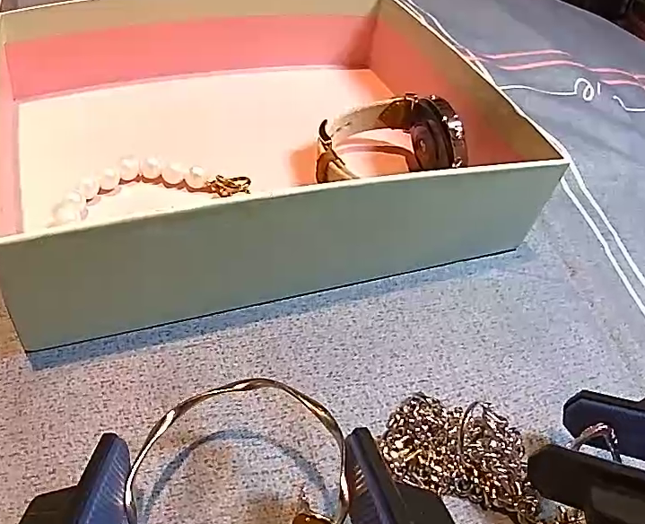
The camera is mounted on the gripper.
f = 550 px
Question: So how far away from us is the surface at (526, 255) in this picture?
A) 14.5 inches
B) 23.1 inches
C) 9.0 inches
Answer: C

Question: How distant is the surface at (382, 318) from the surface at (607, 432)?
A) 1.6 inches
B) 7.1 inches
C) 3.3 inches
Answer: C

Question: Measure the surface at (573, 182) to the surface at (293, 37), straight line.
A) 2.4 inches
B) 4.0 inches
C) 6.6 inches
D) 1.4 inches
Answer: C

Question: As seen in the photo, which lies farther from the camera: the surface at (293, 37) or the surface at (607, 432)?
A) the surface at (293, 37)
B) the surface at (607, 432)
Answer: A

